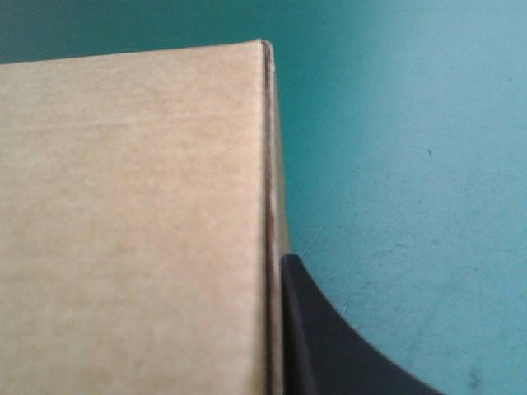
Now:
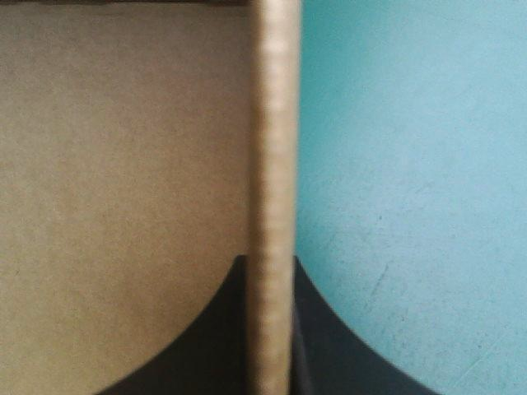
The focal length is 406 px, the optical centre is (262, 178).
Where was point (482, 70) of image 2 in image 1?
out of view
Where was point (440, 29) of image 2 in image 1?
out of view
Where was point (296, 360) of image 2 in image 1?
on the gripper
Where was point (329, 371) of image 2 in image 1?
on the gripper
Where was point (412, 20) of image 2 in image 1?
out of view
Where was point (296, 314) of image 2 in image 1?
on the gripper
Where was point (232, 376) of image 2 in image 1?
on the gripper
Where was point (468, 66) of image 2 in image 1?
out of view
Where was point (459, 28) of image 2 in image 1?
out of view
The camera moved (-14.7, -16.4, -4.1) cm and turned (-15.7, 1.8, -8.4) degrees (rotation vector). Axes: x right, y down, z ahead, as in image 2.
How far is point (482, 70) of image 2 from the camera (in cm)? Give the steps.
In image 1: out of view, so can't triangulate
Estimated depth ≈ 35.9 cm
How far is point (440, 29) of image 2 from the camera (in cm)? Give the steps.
In image 1: out of view, so can't triangulate
Estimated depth ≈ 38.0 cm
